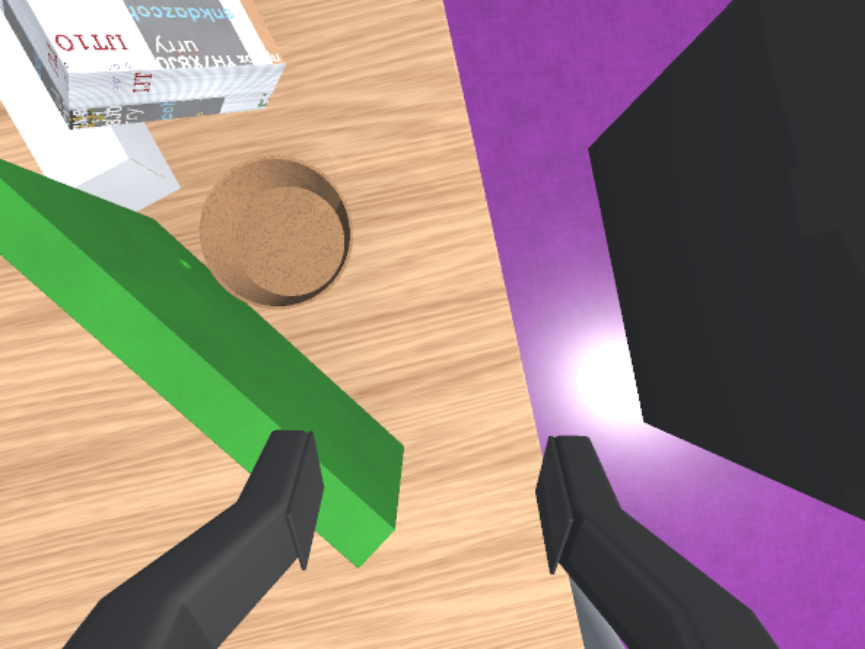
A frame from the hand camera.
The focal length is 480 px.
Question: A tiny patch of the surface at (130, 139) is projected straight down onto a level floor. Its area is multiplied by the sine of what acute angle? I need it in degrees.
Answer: About 0°.

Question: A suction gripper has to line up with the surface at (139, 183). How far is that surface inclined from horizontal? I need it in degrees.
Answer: About 90°.

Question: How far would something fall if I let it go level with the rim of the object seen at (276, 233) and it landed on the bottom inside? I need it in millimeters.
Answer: About 28 mm.

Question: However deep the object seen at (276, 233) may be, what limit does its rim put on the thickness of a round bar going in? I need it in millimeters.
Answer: About 82 mm.

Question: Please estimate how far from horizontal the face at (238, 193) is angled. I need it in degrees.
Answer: About 75°.

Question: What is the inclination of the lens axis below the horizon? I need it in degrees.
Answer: About 88°.

